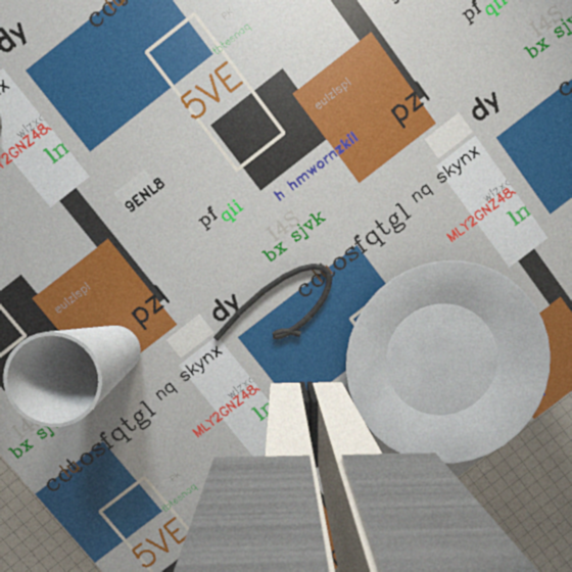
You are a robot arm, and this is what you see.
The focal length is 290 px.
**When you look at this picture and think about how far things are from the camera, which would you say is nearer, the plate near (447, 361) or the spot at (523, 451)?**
The plate near (447, 361).

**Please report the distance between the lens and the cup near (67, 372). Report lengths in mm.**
280 millimetres.

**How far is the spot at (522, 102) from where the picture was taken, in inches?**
12.3 inches.

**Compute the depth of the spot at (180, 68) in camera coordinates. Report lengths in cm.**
30.3 centimetres.

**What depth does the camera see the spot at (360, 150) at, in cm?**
31.1 centimetres.

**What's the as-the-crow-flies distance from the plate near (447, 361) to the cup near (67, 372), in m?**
0.391 metres.

